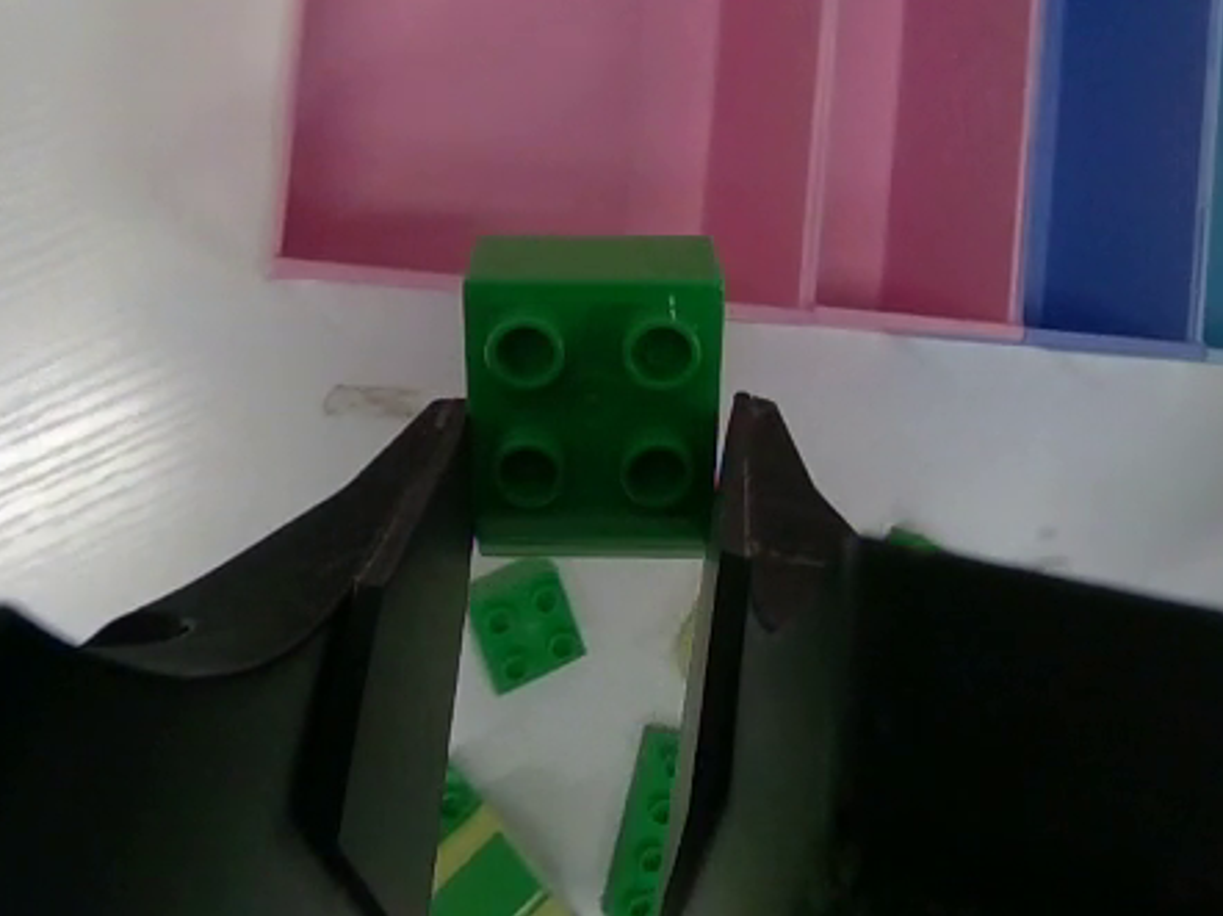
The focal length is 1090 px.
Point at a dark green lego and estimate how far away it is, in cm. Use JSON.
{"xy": [590, 330], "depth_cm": 13.7}
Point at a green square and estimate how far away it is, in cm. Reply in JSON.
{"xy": [491, 895], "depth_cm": 31.5}
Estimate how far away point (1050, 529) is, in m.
0.428
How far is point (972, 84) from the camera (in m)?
0.362
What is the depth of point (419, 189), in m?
0.343
